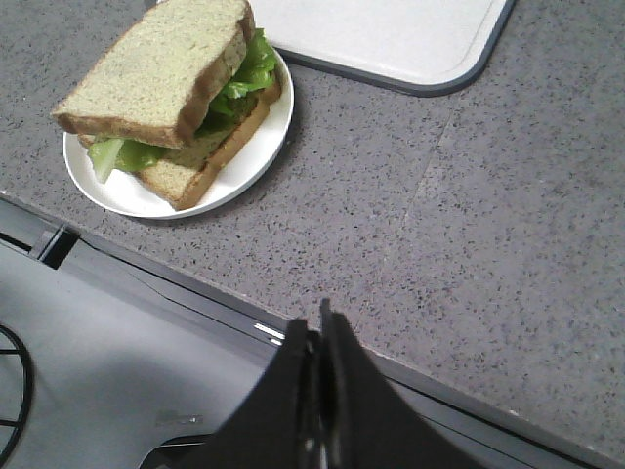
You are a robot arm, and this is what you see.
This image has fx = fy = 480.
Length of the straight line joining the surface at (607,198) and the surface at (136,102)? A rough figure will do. ~311 millimeters
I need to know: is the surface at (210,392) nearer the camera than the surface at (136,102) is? no
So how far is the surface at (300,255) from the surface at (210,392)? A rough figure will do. ~933 millimeters
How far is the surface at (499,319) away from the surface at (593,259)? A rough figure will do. ~69 millimeters
